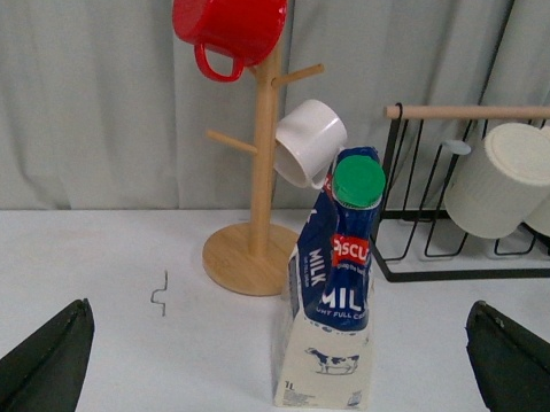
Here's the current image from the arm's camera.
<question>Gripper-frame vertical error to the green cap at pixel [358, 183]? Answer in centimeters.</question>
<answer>The up/down move of the end effector in its own frame that lines it up with the green cap at pixel [358, 183] is 5.1 centimeters down.</answer>
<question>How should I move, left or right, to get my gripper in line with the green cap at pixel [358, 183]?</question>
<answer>Right, that's it.</answer>
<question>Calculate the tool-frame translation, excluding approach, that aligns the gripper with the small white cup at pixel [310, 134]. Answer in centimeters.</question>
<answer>Move the gripper 7.1 centimeters to the right and 9.4 centimeters down.</answer>
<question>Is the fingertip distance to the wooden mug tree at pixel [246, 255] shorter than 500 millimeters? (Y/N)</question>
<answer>Y</answer>
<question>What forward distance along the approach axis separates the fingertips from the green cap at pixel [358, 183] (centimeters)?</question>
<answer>Approximately 16.0 centimeters.</answer>
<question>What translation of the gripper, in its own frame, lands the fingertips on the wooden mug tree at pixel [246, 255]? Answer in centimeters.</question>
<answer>In the end effector's own frame, reaching the wooden mug tree at pixel [246, 255] takes a move of 1.1 centimeters to the right, 23.5 centimeters down and 34.3 centimeters forward.</answer>
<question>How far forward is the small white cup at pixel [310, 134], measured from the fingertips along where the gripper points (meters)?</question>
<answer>Roughly 0.348 meters ahead of the tips.</answer>
